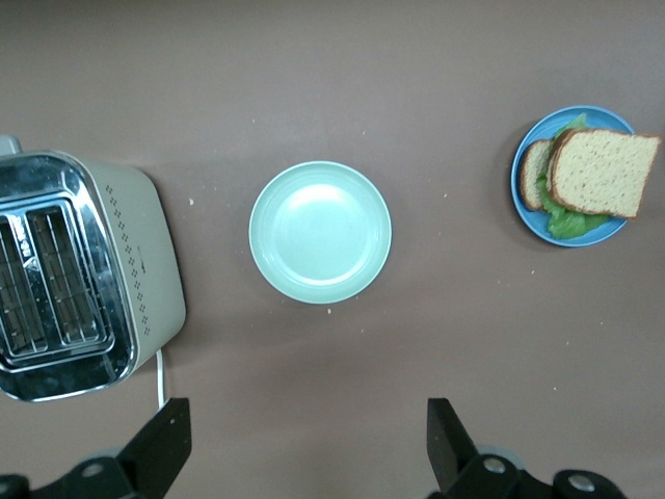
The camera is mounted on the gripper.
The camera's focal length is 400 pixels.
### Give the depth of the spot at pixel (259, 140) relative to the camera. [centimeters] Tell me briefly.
The spot at pixel (259, 140) appears at a camera distance of 57.1 cm.

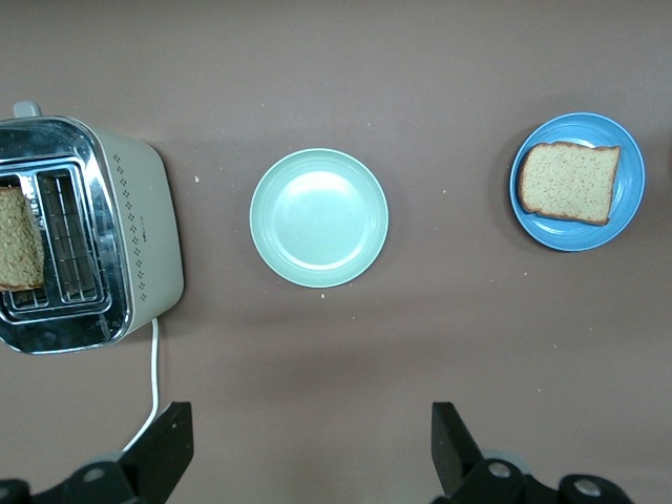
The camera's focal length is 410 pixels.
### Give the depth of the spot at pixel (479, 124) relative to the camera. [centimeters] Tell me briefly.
The spot at pixel (479, 124) appears at a camera distance of 59.9 cm.

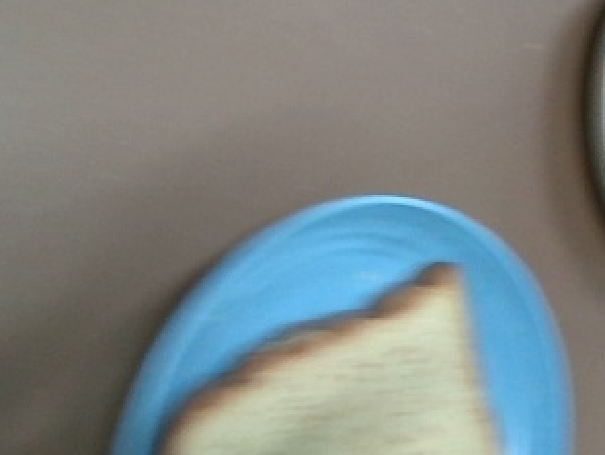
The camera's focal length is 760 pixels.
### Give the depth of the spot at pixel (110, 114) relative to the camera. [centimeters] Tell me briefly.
The spot at pixel (110, 114) appears at a camera distance of 26.4 cm.

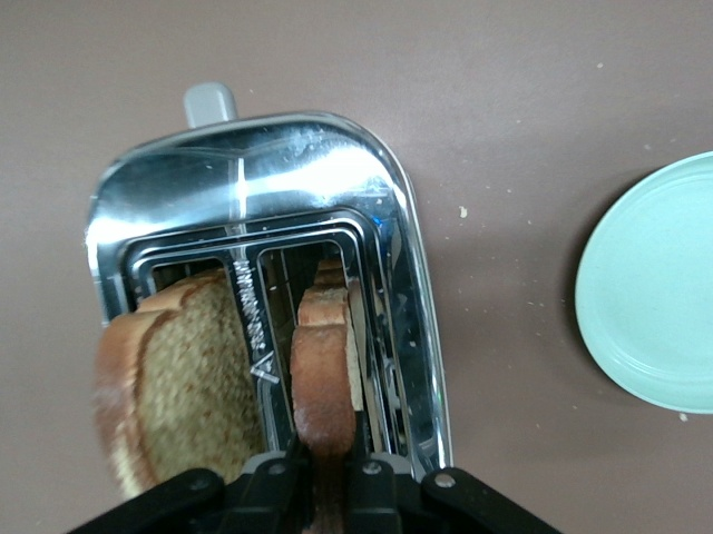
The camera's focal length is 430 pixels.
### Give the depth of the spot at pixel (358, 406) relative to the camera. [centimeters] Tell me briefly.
The spot at pixel (358, 406) appears at a camera distance of 15.5 cm.

